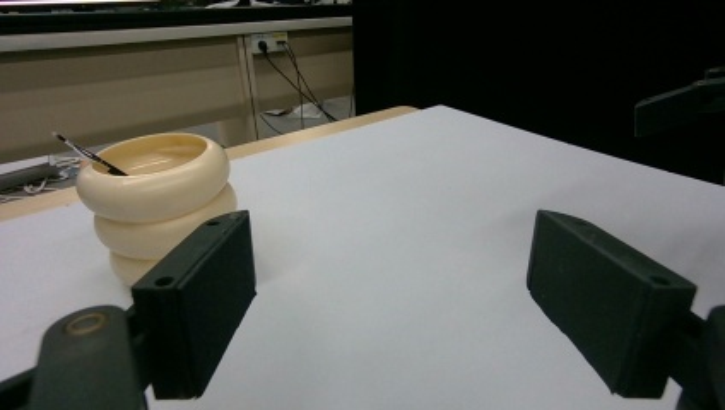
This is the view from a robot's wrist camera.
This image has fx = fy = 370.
Please identify which of pixel (55, 110) and pixel (235, 381) is nearest the camera.
A) pixel (235, 381)
B) pixel (55, 110)
A) pixel (235, 381)
If you measured from the camera, how much farther would the cup at pixel (154, 200) be than pixel (693, 363)?
A) 0.176 meters
B) 0.369 meters
A) 0.176 meters
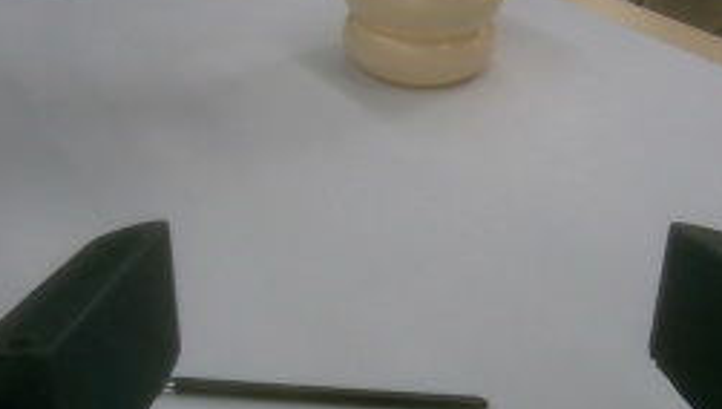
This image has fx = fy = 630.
Please identify which of the pen at pixel (323, 393) and pixel (199, 128) is nearest the camera.
A) the pen at pixel (323, 393)
B) pixel (199, 128)
A) the pen at pixel (323, 393)
